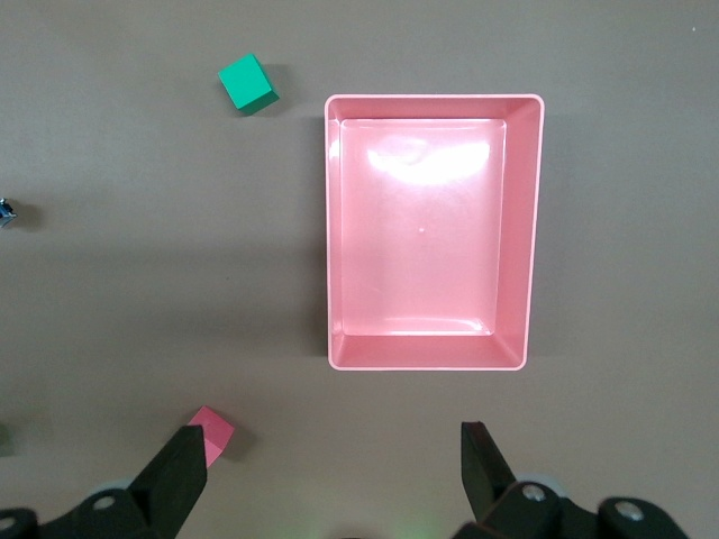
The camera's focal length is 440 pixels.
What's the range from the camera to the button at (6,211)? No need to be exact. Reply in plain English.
Estimated at 58cm.
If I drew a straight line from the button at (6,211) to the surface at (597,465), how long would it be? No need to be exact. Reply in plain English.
Straight line: 93cm.
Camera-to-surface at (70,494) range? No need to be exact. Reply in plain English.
It's 70cm away.
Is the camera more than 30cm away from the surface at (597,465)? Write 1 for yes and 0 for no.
1
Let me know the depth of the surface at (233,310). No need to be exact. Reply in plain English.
That's 63cm.
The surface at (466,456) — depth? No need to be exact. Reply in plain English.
14cm.
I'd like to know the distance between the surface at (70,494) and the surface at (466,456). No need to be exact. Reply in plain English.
I get 81cm.
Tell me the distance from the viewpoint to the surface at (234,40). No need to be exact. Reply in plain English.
I'd say 55cm.
